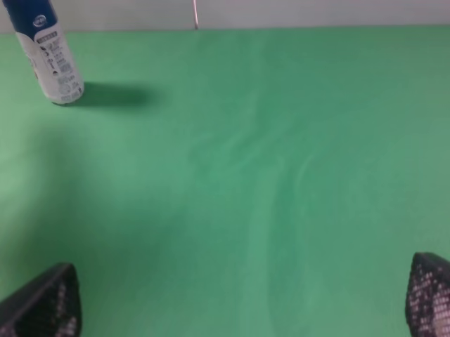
**Question:** so is the blue-capped white bottle left of the tool tip or what
True or false?
**Answer:** true

**Question:** How far ahead of your fingertips is the blue-capped white bottle, counting only the way the gripper faces, in millimeters?
**Answer:** 392 millimetres

**Question:** In the tool frame, what's the up-or-down component of the offset to the blue-capped white bottle from the tool axis, in millimeters?
**Answer:** up by 35 millimetres

